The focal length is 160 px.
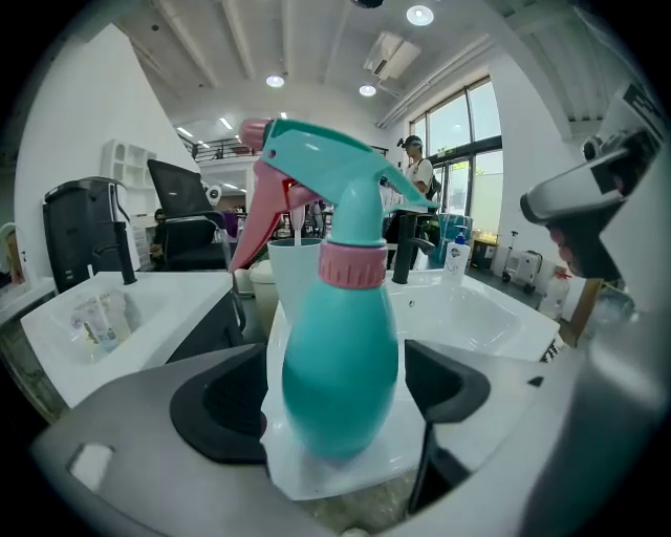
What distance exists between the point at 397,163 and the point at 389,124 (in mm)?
1703

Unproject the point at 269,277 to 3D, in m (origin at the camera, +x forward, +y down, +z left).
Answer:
(0.591, 0.042, 0.263)

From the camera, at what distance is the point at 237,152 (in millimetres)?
4419

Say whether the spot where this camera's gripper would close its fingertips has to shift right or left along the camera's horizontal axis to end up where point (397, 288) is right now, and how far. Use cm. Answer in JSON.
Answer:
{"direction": "right", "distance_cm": 14.1}

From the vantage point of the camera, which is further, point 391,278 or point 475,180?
point 475,180

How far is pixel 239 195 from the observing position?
5437 mm

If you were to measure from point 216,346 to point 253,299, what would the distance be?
0.95 metres

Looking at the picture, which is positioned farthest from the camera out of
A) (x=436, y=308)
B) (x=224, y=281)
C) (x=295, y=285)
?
(x=436, y=308)

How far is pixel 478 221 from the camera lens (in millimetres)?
2683

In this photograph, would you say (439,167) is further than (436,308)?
Yes

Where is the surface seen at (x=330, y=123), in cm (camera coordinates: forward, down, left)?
(443.8, -505.1, 22.8)

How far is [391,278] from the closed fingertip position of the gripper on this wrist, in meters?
0.34

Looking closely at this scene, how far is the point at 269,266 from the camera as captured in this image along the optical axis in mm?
652

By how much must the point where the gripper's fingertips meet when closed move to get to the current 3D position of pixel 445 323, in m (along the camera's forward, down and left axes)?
(0.262, 0.102, -0.287)

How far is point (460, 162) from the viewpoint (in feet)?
9.32

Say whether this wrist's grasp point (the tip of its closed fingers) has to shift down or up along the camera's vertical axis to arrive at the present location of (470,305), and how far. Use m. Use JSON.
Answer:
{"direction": "down", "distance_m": 0.051}

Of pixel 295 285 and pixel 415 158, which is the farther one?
pixel 415 158

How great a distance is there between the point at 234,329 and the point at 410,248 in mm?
507

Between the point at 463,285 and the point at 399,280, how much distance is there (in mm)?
214

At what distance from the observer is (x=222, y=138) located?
13.698 ft

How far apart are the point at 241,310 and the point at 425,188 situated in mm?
1726

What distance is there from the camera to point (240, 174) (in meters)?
4.49

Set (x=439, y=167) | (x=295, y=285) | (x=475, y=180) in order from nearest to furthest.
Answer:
(x=295, y=285), (x=475, y=180), (x=439, y=167)

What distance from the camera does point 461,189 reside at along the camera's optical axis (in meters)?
2.96

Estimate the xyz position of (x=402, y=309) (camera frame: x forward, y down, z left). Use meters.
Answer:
(0.359, 0.104, -0.156)

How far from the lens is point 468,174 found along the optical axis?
272.0 centimetres

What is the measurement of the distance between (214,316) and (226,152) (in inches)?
273.60
